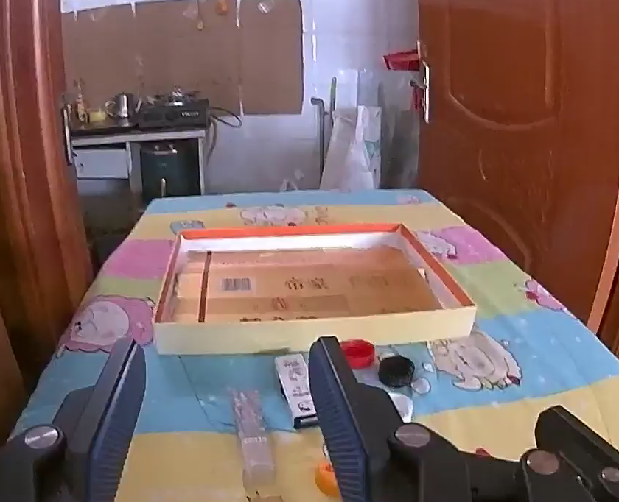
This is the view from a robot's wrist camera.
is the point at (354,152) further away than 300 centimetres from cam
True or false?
false

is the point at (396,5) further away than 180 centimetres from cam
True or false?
true

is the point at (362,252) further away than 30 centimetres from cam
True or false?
true

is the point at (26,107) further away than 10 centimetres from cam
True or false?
true

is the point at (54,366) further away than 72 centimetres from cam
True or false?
false

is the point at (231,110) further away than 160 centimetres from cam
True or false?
true

